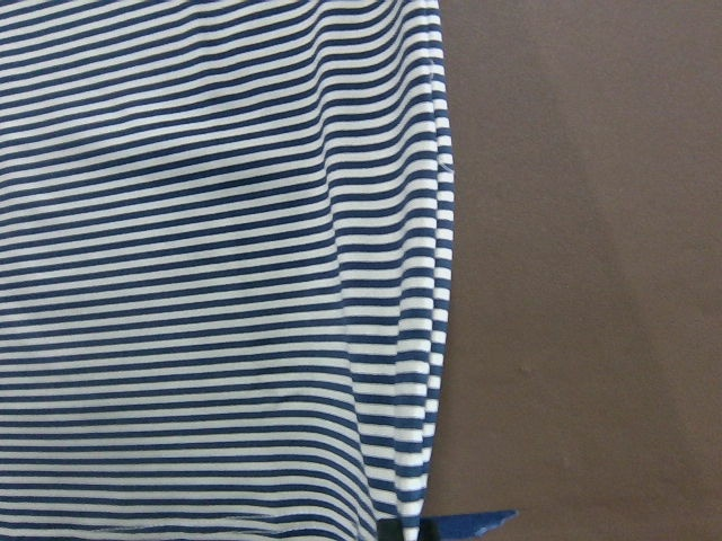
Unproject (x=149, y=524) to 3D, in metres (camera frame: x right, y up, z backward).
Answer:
(-0.090, -0.109, -0.221)

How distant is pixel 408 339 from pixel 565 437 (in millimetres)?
75

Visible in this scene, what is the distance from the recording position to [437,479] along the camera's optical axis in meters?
0.208

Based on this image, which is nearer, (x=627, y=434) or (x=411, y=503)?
(x=411, y=503)

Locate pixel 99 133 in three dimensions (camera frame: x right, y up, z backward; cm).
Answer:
(-12.0, 6.2, -23.8)

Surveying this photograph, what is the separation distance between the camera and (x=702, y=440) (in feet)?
0.616

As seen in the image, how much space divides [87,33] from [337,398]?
0.201 m

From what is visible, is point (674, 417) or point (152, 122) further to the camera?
point (152, 122)

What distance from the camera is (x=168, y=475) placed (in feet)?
0.728

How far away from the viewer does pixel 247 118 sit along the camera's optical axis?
8.84 inches

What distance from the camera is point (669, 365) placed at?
19.0cm

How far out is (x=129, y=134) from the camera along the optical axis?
234mm

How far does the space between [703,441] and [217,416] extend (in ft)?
0.615

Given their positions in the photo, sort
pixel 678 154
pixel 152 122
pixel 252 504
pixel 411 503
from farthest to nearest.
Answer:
pixel 152 122 → pixel 252 504 → pixel 678 154 → pixel 411 503

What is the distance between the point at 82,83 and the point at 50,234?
7.2cm

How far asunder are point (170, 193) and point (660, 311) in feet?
0.667

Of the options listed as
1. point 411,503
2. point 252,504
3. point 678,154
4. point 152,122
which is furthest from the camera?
point 152,122

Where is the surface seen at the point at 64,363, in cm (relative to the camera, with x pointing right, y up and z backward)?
(-13.7, -4.4, -24.0)

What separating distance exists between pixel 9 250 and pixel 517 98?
239mm

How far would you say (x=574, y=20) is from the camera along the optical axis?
0.639 feet

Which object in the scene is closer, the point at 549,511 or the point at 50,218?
the point at 549,511

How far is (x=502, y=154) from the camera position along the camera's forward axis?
0.201 metres

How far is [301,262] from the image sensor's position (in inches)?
8.56
